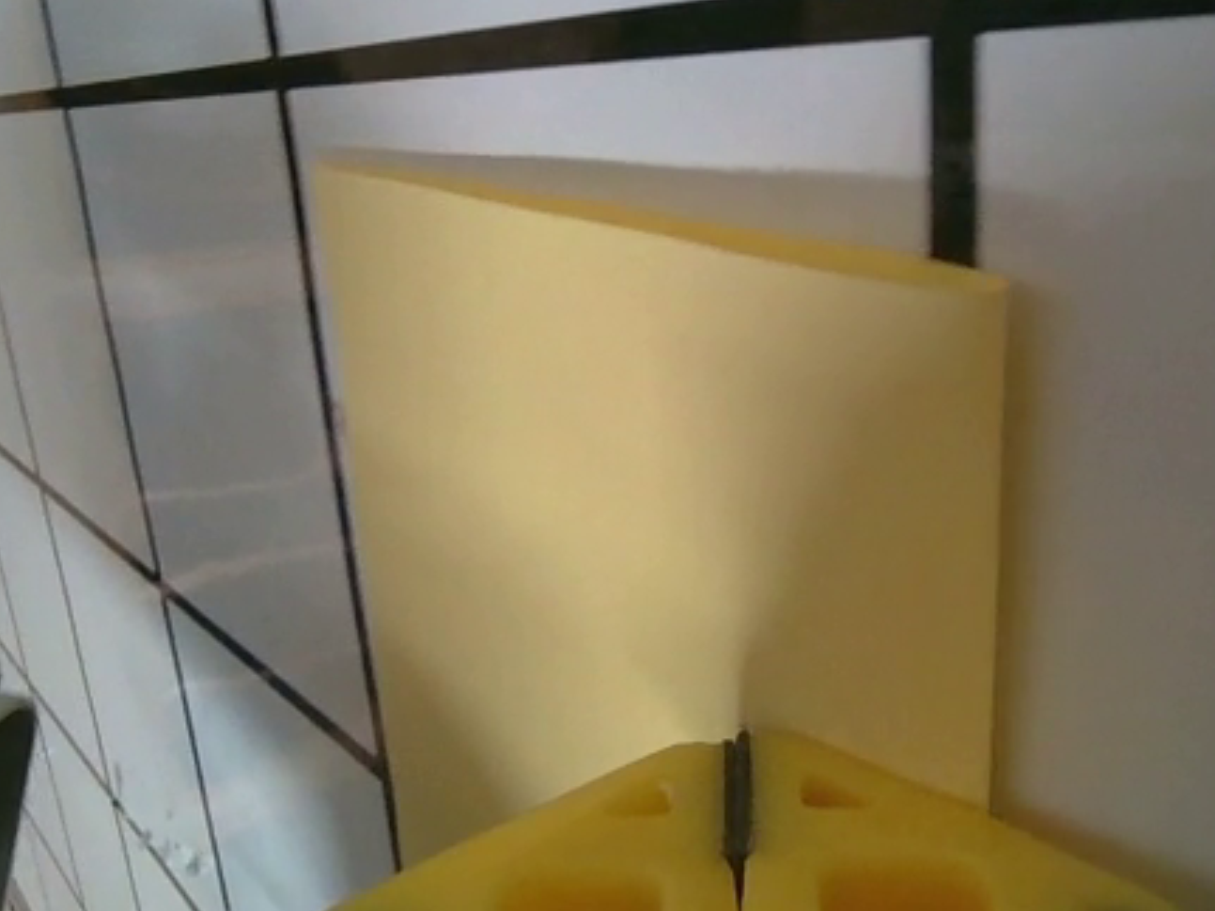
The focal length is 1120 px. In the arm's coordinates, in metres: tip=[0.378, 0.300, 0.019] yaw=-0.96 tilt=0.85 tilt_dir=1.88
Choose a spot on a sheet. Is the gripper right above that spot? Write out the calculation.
Sheet: at (663, 469)
Going straight down, the gripper lands at: (782, 779)
Error right in the picture ≈ -0.009 m
Error up in the picture ≈ 0.027 m
Picture right, in the arm's axes = (cos(yaw), sin(yaw)) = (cos(-0.96), sin(-0.96)) = (0.574, -0.819)
Picture up, in the arm's axes = (-sin(yaw), cos(yaw)) = (0.819, 0.574)
Move = error right * picture right + error up * picture up = -0.009 * (0.574, -0.819) + 0.027 * (0.819, 0.574) = (0.017, 0.023) m
New position = tip + move = (0.378, 0.300) + (0.017, 0.023) = (0.395, 0.323) m
Length of the move = sqrt(0.017^2 + 0.023^2) = 0.029 m
Lined up (within 0.02 m)? 0.029 >= 0.02, so no
